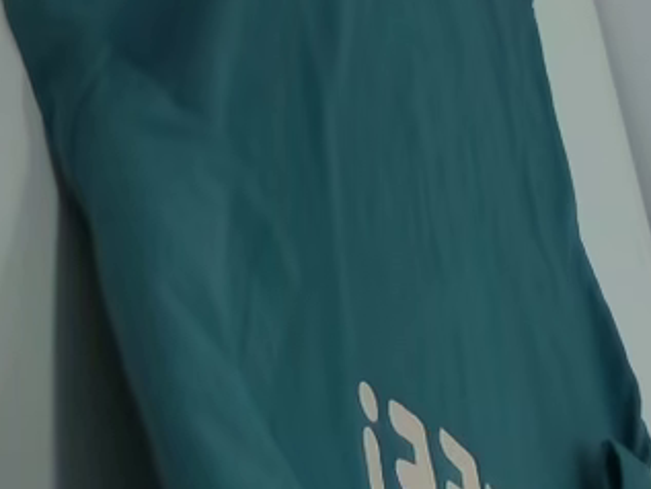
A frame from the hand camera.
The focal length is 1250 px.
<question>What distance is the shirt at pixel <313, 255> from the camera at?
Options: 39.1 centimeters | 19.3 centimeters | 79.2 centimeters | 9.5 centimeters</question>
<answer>39.1 centimeters</answer>
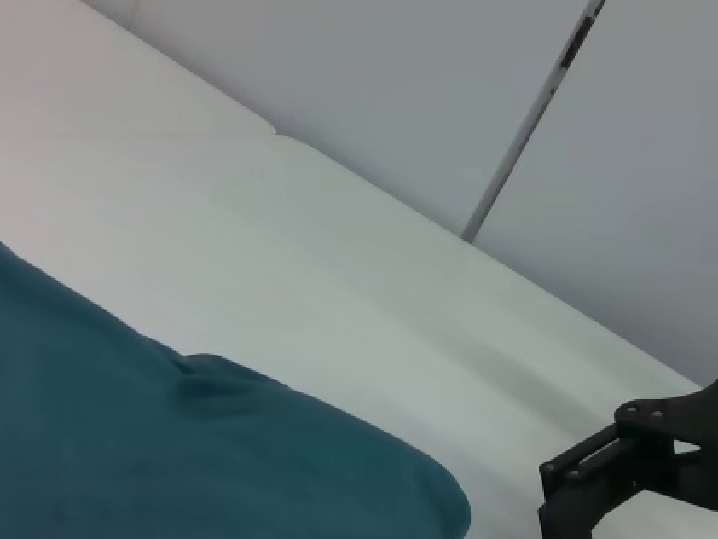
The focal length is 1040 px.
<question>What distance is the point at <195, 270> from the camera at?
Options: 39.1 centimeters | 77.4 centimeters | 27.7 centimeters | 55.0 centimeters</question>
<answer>55.0 centimeters</answer>
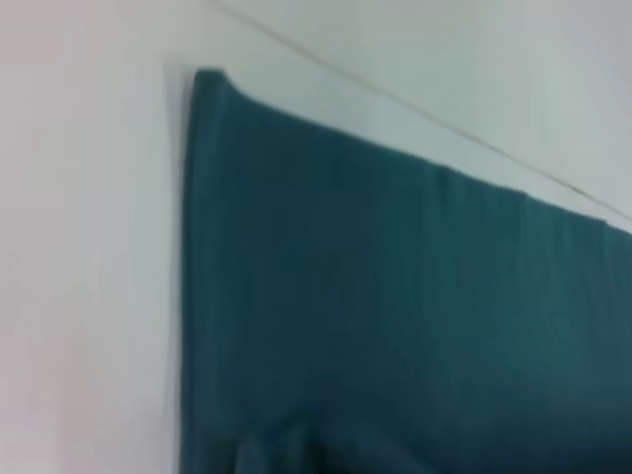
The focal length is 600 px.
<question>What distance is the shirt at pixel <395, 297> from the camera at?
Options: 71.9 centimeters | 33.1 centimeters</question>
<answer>33.1 centimeters</answer>
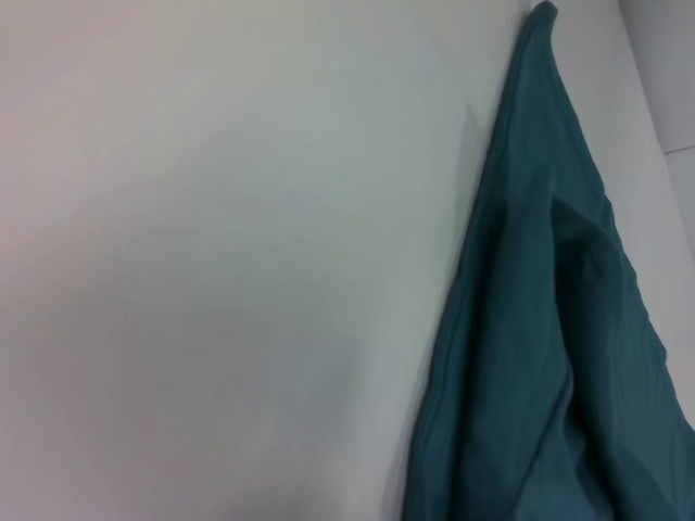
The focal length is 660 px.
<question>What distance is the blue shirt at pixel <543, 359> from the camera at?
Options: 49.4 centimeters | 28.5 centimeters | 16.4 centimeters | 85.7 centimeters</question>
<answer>28.5 centimeters</answer>
